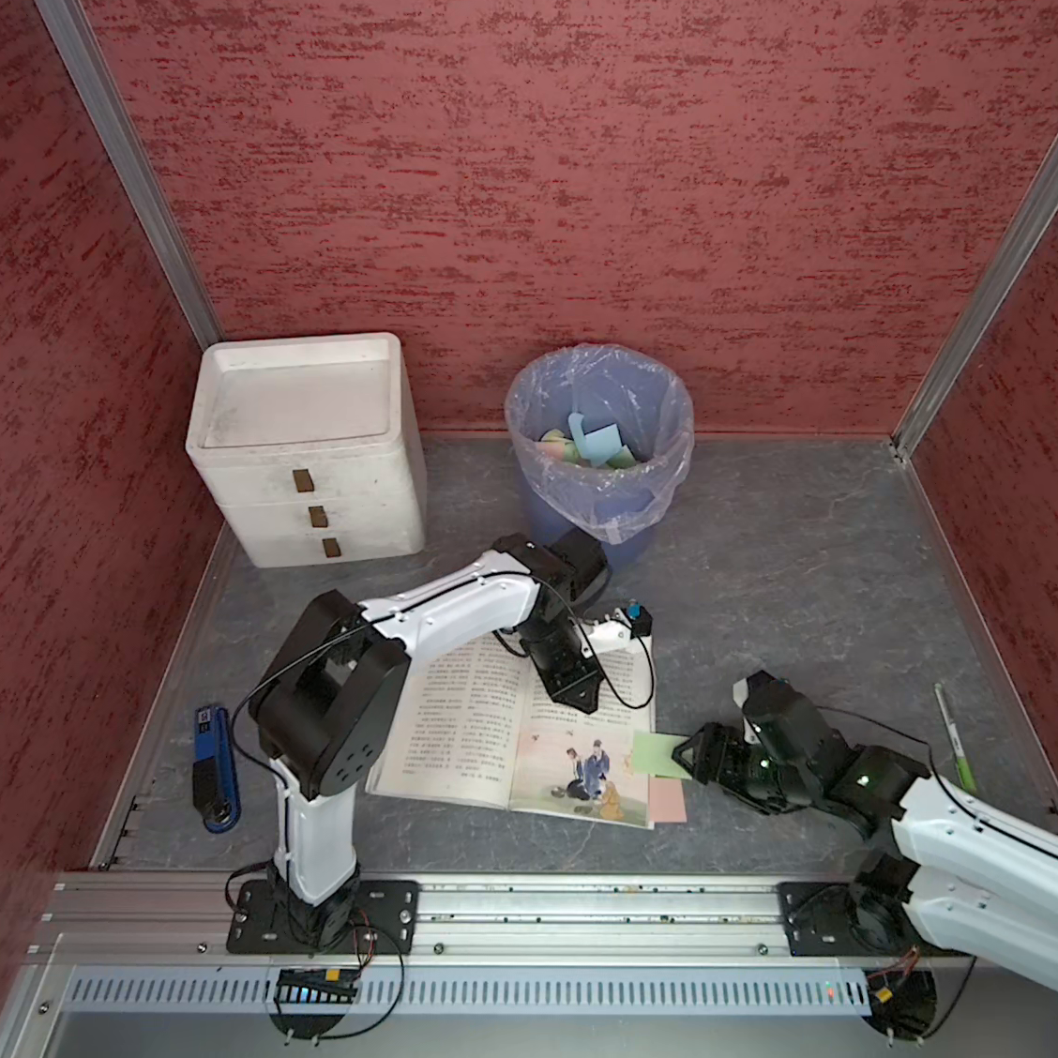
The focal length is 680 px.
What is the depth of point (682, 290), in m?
1.03
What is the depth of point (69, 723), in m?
0.79
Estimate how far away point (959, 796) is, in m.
0.57
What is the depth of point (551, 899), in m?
0.77
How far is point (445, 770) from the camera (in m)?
0.84
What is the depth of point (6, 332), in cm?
69.6
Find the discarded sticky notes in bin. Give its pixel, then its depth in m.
(599, 445), 1.031 m
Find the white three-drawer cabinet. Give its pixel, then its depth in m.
(311, 444), 0.879 m
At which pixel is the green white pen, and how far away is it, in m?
(960, 762), 0.864 m
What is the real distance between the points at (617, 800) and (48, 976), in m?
0.64
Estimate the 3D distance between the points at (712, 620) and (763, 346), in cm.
45.5
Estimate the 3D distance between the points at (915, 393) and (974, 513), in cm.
23.9
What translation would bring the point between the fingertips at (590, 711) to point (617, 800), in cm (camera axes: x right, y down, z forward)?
3.2, 10.1, -2.1
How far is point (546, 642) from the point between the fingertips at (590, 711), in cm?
15.2
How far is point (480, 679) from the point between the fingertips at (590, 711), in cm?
15.5
